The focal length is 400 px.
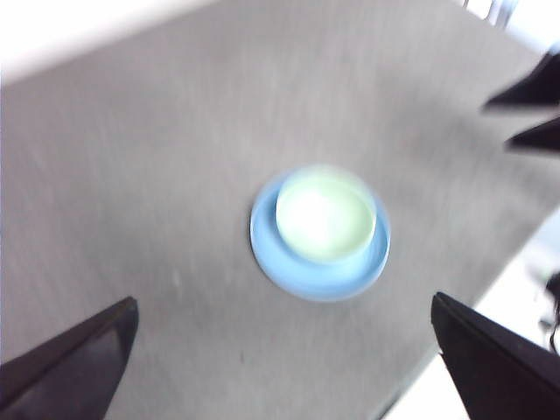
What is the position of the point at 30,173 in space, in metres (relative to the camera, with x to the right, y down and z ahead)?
(-0.387, -0.056, 0.602)

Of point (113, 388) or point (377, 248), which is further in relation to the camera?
point (377, 248)

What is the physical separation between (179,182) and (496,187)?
516mm

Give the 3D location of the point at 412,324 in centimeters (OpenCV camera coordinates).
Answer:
(16.7, 15.1, 52.7)

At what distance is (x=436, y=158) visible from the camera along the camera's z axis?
686 millimetres

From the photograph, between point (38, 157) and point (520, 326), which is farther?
point (38, 157)

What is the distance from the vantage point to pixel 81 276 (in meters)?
0.525

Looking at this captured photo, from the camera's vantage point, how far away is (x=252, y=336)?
0.500 meters

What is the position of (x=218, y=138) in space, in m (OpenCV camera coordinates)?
(-0.115, -0.121, 0.669)

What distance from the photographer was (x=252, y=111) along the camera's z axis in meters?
0.708

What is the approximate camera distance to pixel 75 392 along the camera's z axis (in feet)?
0.303

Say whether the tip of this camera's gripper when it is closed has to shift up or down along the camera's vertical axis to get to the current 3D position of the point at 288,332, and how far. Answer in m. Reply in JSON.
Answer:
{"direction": "down", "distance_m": 0.126}

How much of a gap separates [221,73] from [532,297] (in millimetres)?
631

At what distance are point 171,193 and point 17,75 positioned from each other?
1.247 feet

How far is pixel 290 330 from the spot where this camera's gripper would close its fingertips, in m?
0.404

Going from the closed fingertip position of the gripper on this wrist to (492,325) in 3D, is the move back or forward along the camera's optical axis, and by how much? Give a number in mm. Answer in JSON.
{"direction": "back", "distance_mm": 25}

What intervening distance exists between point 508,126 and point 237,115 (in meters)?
0.501

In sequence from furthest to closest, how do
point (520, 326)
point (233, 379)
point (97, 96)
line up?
point (97, 96)
point (520, 326)
point (233, 379)

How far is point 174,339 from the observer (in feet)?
1.612

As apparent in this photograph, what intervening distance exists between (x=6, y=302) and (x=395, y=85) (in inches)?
28.39

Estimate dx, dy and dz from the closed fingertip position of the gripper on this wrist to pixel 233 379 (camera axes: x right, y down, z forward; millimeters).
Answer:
(-64, 171, 349)

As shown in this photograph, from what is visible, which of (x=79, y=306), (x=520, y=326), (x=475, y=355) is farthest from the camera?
(x=520, y=326)

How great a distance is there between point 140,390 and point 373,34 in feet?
2.570

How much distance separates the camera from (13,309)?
1.626 ft

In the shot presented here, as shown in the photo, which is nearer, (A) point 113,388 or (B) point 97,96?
(A) point 113,388

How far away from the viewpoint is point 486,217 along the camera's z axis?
630mm

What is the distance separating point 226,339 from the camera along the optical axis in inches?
19.48
